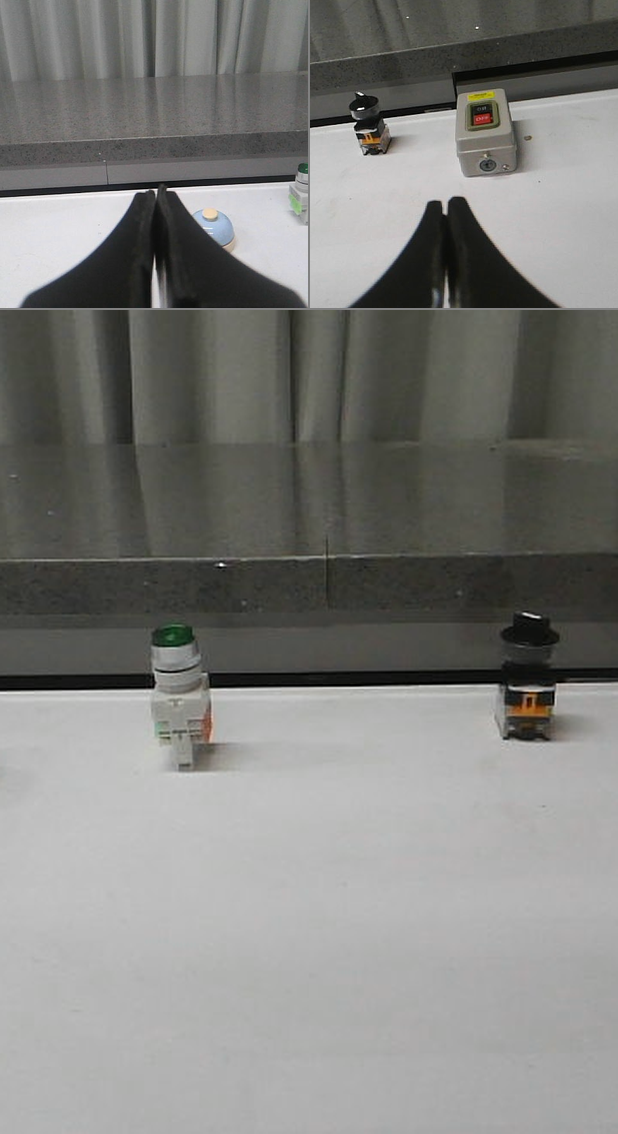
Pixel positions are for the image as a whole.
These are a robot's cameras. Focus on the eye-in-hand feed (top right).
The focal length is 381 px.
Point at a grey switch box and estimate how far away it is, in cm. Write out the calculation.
Position in the image: (485, 133)
Edge pixels: (455, 137), (514, 129)
Size in the image = √((514 − 455)² + (137 − 129)²) = 60 px
Physical size ≈ 5.8 cm
Distance = focal length × physical size ÷ size in the image = 381 × 5.8 ÷ 60 = 36.8 cm
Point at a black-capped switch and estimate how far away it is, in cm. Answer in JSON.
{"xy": [367, 125], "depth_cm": 44.2}
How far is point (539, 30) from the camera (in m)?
0.459
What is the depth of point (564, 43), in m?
0.461
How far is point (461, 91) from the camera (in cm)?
52.3
